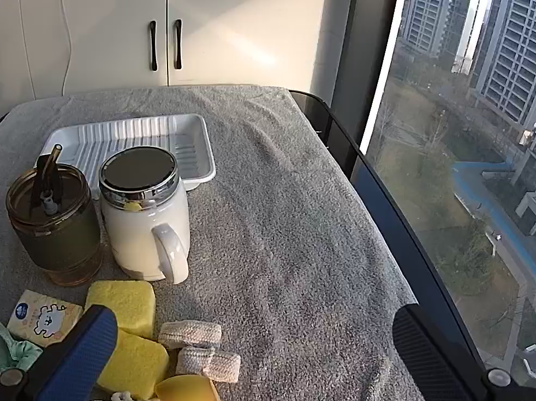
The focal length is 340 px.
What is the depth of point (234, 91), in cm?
71.5
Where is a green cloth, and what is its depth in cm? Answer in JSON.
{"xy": [8, 353], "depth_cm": 21.9}
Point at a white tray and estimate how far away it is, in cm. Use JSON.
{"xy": [87, 144], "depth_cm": 51.9}
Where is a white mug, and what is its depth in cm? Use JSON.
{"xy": [144, 208], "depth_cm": 27.9}
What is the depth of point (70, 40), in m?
0.65
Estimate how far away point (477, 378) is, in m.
0.06
